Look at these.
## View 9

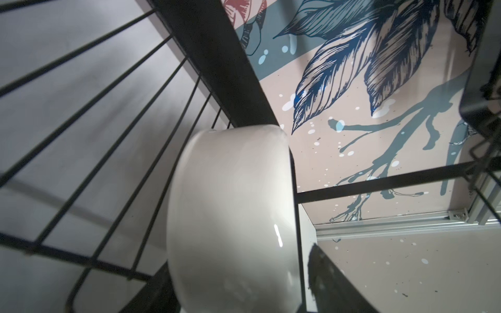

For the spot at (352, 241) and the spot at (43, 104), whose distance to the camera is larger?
The spot at (352, 241)
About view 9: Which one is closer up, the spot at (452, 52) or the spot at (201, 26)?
The spot at (201, 26)
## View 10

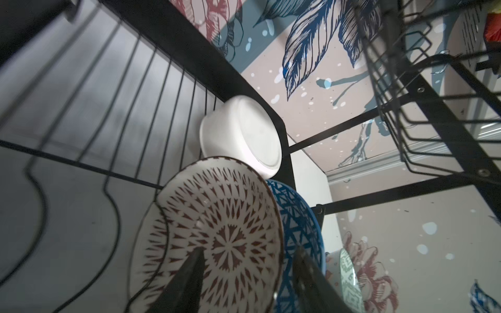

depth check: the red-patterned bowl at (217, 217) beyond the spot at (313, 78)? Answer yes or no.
No
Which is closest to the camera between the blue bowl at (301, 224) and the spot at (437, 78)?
The blue bowl at (301, 224)
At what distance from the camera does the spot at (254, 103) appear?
0.230 m
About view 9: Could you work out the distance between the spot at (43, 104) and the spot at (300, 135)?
0.395 m
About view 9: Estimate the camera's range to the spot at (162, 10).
0.134 m
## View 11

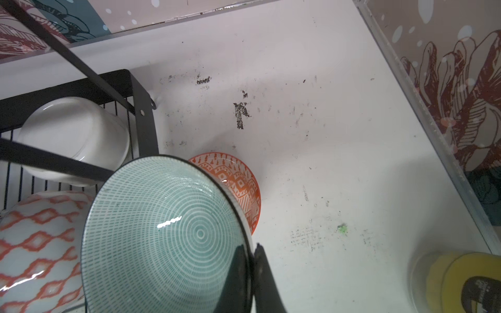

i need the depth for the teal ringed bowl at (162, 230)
0.134 m
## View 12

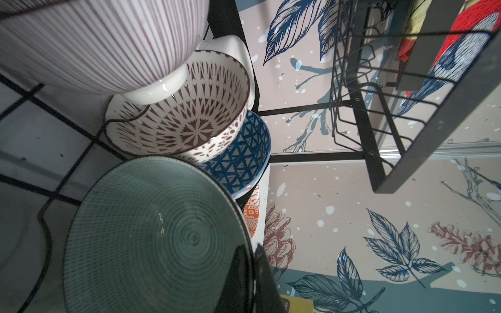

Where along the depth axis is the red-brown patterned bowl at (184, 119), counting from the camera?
0.185 m
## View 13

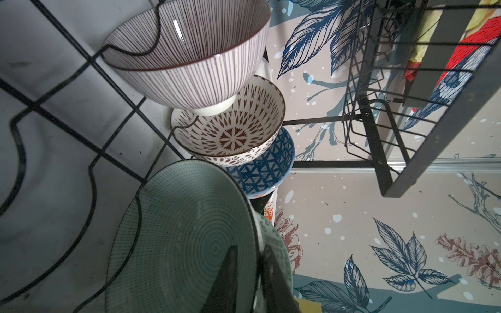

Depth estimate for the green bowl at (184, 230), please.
0.132 m
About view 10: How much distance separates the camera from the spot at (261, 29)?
0.350 m
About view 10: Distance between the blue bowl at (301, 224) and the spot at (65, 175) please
0.170 m
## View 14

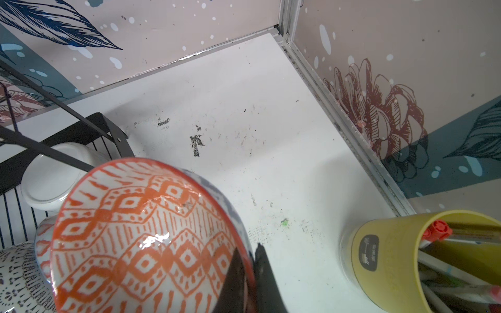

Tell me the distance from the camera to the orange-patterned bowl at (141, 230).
0.128 m
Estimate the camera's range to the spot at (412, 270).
0.152 m
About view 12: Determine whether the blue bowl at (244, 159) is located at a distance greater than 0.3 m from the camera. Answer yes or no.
No
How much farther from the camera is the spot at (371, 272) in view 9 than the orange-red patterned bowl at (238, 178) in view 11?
0.307 m
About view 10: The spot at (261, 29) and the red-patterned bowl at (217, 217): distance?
0.349 m
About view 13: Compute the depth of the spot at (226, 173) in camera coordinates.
0.106 m
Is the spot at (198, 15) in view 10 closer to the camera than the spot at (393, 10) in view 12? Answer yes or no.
Yes
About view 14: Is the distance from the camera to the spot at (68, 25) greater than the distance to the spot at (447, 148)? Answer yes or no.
Yes
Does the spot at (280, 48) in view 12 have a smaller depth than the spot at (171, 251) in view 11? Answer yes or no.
No
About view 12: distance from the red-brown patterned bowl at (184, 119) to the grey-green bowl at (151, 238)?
0.107 m
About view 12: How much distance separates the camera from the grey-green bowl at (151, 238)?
0.128 m
